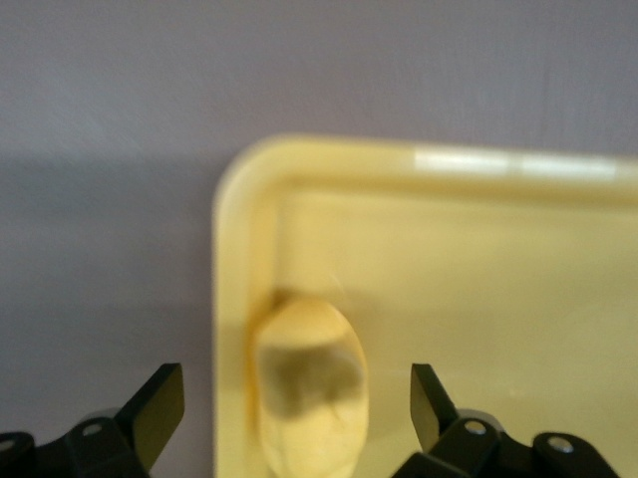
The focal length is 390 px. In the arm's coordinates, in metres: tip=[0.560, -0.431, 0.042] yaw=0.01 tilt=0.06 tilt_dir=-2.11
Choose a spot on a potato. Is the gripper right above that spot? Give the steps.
Potato: at (310, 389)
Going straight down, the gripper lands at: (300, 376)
Gap right in the image ~ 0.005 m
Gap up in the image ~ -0.007 m
Image right, in the arm's axes = (cos(yaw), sin(yaw)) = (cos(0.01), sin(0.01)) = (1.000, 0.010)
Image up, in the arm's axes = (-sin(yaw), cos(yaw)) = (-0.010, 1.000)
Move = gap right * image right + gap up * image up = 0.005 * (1.000, 0.010) + (-0.007) * (-0.010, 1.000) = (0.005, -0.007) m
Target = tip + move = (0.560, -0.431) + (0.005, -0.007) = (0.565, -0.438) m
Length of the move = sqrt(0.005**2 + (-0.007)**2) = 0.009 m
Lined up (within 0.02 m)? 0.009 < 0.02, so yes
